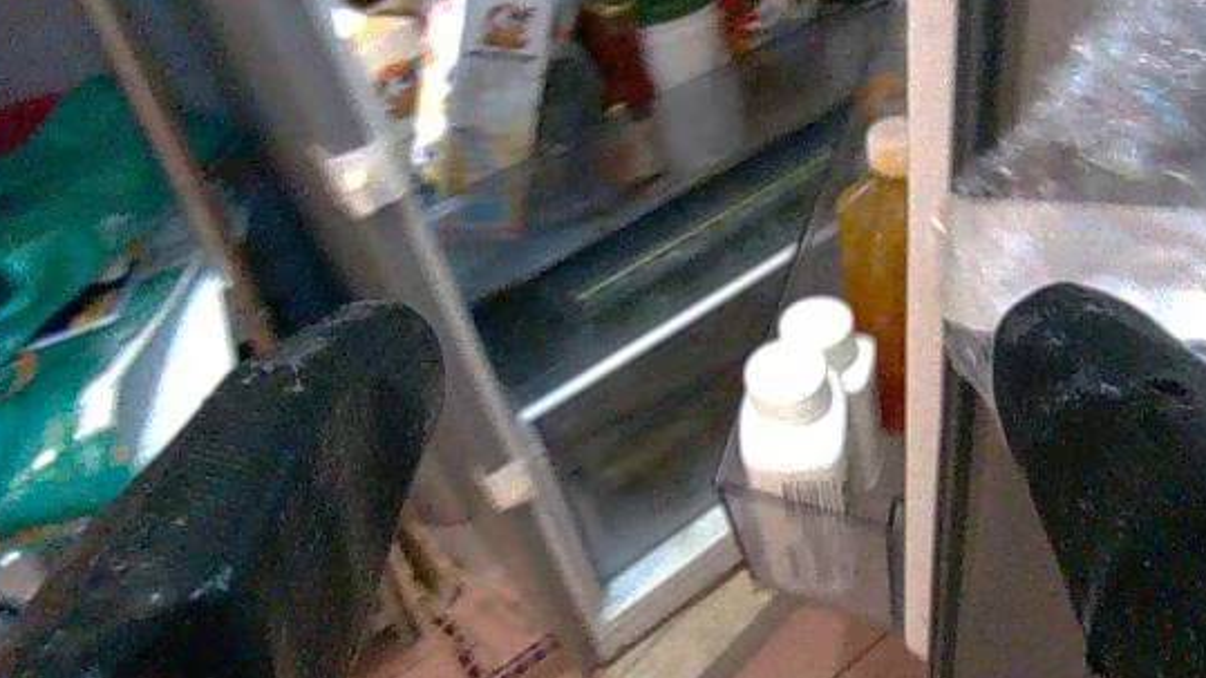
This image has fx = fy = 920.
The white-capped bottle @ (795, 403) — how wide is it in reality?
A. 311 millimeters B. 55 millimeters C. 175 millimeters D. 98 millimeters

B

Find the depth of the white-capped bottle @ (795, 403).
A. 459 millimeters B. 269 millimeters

A

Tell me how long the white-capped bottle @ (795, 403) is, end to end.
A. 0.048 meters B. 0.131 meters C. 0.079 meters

C

